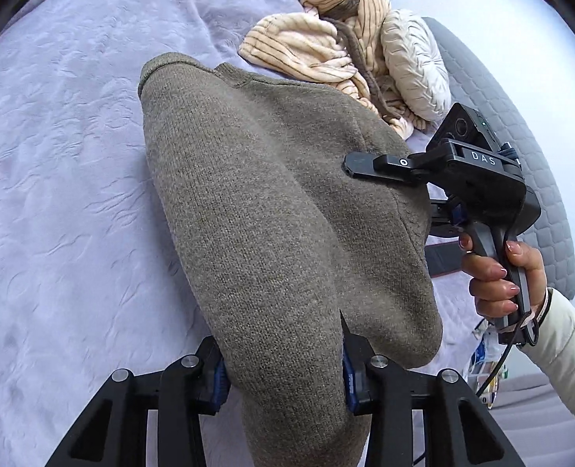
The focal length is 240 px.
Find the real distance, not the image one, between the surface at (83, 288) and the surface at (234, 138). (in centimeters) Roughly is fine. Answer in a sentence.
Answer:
The distance of the surface at (83, 288) from the surface at (234, 138) is about 15 centimeters.
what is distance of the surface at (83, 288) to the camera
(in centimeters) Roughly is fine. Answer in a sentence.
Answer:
Seen from the camera, the surface at (83, 288) lies at a depth of 13 centimeters.
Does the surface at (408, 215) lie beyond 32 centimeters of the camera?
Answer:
No
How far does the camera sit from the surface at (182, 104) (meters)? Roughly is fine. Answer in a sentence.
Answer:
Looking through the camera, the surface at (182, 104) is about 0.11 meters away.
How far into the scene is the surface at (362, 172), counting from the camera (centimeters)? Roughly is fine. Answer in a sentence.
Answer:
The surface at (362, 172) appears at a camera distance of 15 centimeters.
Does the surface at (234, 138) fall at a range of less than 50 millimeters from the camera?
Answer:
No
